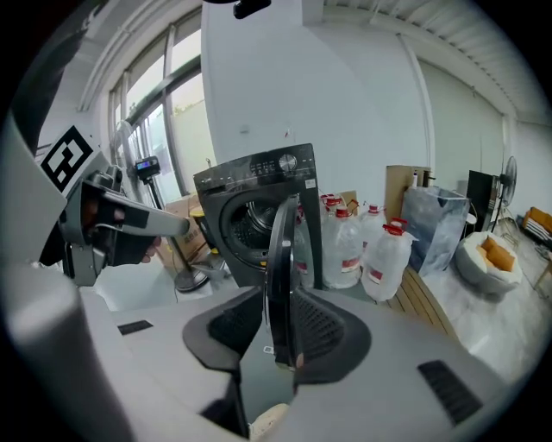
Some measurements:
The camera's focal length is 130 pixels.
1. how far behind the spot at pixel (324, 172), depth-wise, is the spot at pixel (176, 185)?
~67.2 centimetres
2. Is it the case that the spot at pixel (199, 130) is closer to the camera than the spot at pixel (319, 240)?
no
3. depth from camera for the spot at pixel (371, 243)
~72.1 centimetres
